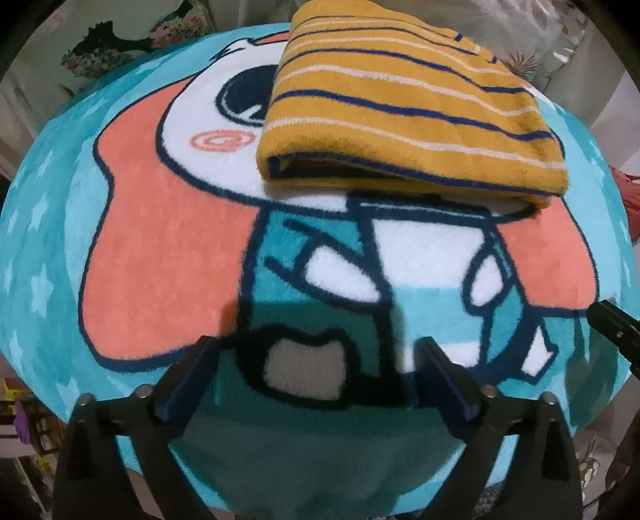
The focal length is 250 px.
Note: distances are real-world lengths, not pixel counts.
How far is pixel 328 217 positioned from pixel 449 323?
3.29 inches

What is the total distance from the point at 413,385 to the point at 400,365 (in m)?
0.013

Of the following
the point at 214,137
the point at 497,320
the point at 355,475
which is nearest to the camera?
the point at 355,475

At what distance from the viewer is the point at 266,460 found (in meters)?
0.091

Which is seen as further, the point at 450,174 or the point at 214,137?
the point at 214,137

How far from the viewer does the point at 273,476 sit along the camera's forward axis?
8.8 centimetres

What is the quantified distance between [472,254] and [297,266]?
9.9cm

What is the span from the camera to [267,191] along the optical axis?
0.131 metres

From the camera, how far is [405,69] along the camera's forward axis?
10.2 cm

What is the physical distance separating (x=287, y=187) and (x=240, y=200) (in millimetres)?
27

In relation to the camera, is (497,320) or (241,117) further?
(241,117)

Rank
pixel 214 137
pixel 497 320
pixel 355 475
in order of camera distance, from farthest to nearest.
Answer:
pixel 214 137 > pixel 497 320 > pixel 355 475

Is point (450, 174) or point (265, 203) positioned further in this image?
point (265, 203)

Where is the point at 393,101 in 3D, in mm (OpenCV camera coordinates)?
(40, -87, 103)

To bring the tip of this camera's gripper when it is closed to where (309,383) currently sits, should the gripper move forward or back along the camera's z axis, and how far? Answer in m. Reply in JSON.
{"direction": "back", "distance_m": 0.027}

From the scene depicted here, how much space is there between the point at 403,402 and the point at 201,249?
12.9 cm

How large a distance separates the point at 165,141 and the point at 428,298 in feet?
0.680

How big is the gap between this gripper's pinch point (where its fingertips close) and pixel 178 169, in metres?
0.137

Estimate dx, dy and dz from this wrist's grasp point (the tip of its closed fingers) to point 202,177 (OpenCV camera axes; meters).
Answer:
(-0.070, -0.091, 0.003)

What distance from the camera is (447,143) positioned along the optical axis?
0.104m

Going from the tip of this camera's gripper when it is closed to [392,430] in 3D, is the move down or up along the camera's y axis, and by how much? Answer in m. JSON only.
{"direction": "down", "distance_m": 0.043}

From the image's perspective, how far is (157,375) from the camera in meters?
0.101

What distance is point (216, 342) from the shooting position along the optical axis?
10.2 cm

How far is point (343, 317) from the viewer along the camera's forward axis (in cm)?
11.2

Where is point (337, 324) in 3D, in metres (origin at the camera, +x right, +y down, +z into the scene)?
(0.010, 0.026, 0.111)

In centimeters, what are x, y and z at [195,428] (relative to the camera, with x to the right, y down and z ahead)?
(-6.2, 8.2, 9.5)

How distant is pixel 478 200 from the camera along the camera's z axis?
0.430 feet
